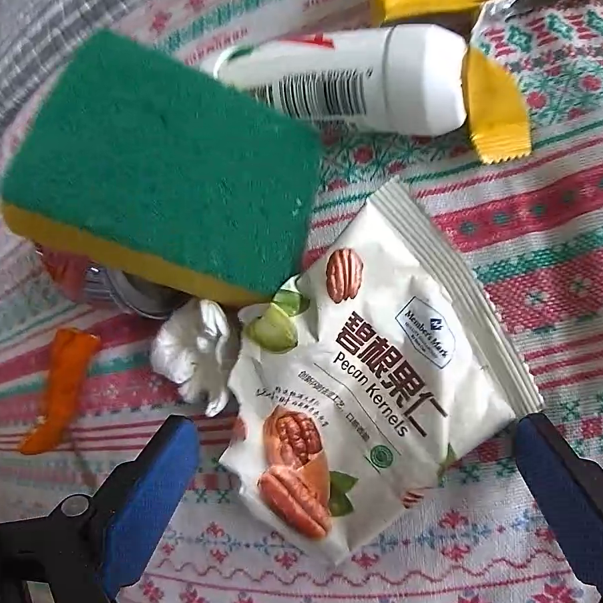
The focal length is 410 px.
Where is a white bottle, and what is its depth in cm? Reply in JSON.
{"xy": [356, 83], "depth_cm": 10.7}
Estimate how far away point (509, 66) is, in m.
0.123
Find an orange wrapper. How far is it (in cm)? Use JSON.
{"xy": [62, 390], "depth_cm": 15.4}
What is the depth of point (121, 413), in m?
0.157
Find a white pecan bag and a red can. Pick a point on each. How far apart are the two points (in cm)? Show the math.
White pecan bag: pixel (362, 397), depth ≈ 11.7 cm
Red can: pixel (75, 270), depth ≈ 13.2 cm
Gap across the image ≈ 11.8 cm
Depth gap = 13.2 − 11.7 = 1.5 cm
Straight-line distance = √(gap across the image² + depth gap²) = √(11.8² + 1.5²) = 11.9 cm
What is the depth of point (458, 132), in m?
0.128
